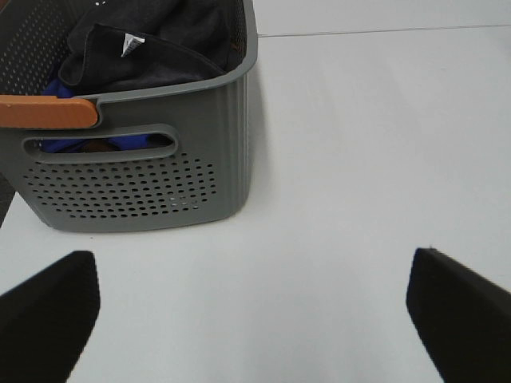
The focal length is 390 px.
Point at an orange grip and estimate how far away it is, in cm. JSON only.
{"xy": [48, 112], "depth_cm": 27.8}
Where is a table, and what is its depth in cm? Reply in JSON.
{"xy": [359, 159], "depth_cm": 49.3}
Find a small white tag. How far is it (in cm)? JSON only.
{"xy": [129, 44], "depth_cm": 44.7}
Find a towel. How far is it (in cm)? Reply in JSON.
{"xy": [152, 44], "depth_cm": 46.8}
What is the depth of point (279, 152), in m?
0.505
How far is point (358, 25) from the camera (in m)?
0.716
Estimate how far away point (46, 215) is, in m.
0.396
